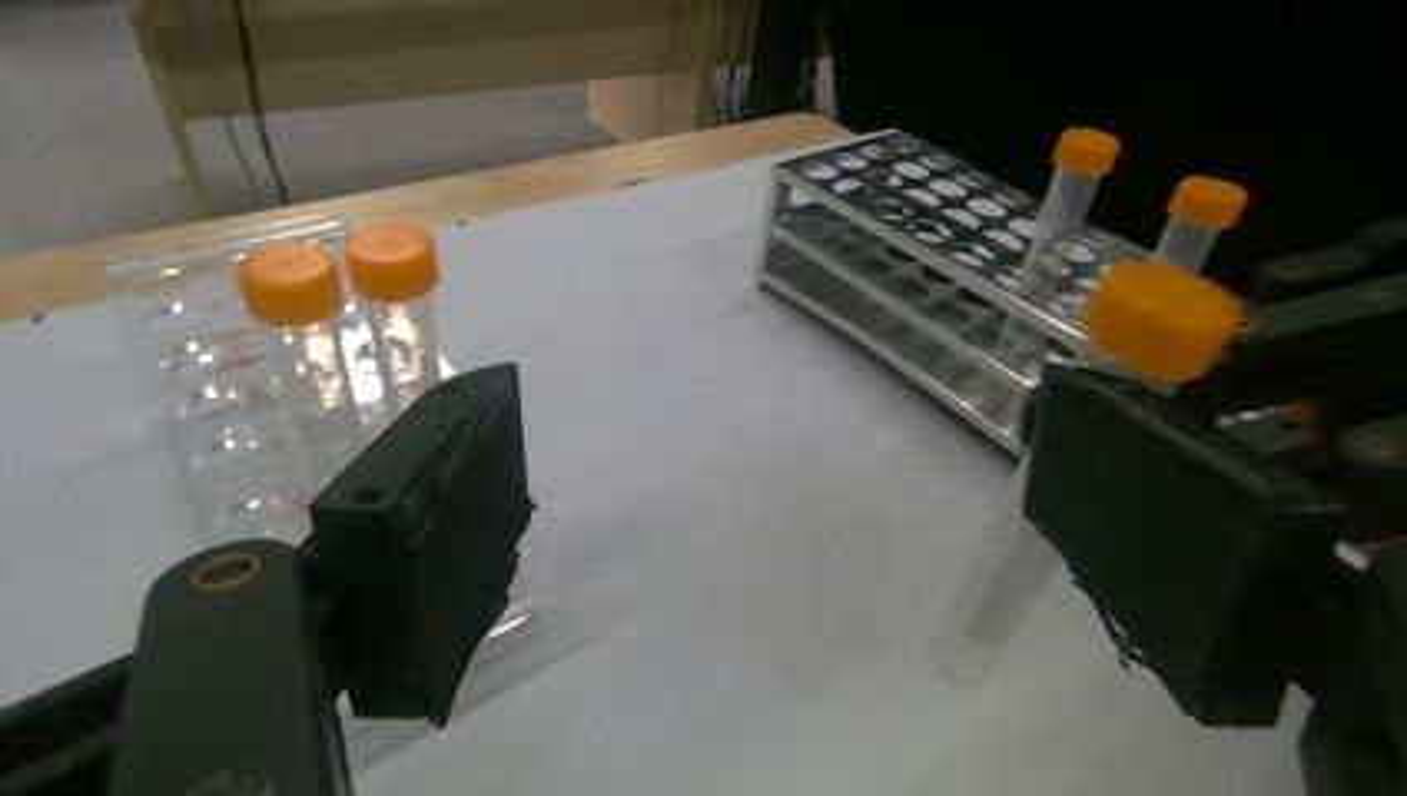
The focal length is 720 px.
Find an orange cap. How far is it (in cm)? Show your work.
Position in the image: (389, 250)
Edge pixels: (350, 263), (436, 263)
Span in the image = 436 - 350 = 86 px
True span ~ 2.0 cm
Depth = focal length * true span / span in the image = 720 * 2.0 / 86 = 16.7 cm
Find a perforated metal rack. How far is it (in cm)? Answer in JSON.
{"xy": [900, 230], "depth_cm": 32.2}
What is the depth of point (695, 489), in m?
0.29
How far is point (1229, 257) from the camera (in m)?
0.95
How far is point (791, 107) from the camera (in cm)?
154.1
